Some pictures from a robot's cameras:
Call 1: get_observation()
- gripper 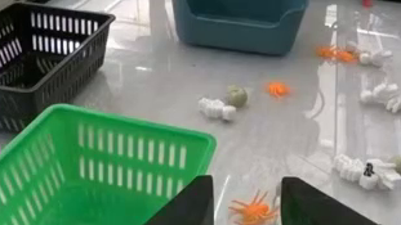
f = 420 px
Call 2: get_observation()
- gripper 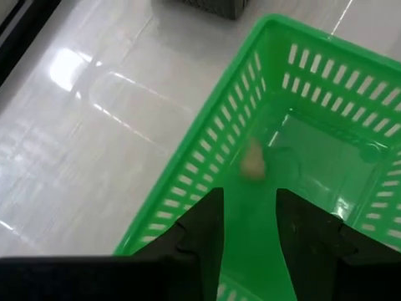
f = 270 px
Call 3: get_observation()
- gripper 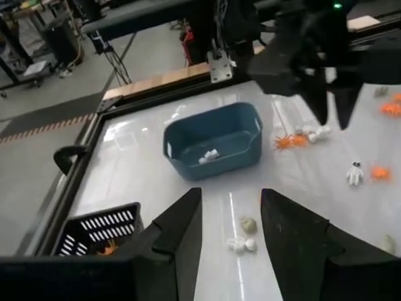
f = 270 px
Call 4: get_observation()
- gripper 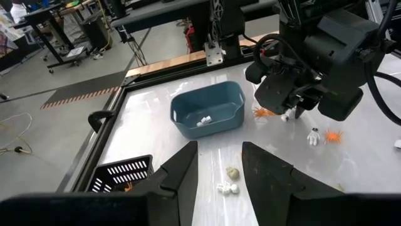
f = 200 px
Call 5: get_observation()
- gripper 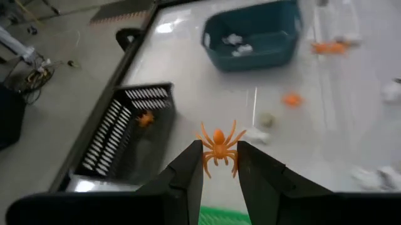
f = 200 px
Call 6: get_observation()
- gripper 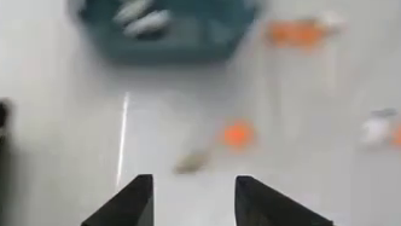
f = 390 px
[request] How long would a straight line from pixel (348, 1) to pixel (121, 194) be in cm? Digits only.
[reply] 37.5
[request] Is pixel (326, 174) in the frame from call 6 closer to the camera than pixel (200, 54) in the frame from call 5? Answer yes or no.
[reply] Yes
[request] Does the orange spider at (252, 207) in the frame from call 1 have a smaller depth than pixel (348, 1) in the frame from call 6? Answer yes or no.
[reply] Yes
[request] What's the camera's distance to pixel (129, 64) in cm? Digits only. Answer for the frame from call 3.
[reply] 341.7
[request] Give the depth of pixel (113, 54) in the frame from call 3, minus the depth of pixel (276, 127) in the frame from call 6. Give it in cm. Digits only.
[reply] 72.0
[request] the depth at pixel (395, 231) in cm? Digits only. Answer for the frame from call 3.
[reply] 28.4
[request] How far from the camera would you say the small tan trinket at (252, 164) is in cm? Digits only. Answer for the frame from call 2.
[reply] 16.9
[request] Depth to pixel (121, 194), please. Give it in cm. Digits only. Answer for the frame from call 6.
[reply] 9.0
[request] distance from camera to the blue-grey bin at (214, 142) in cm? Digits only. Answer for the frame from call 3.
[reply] 48.3
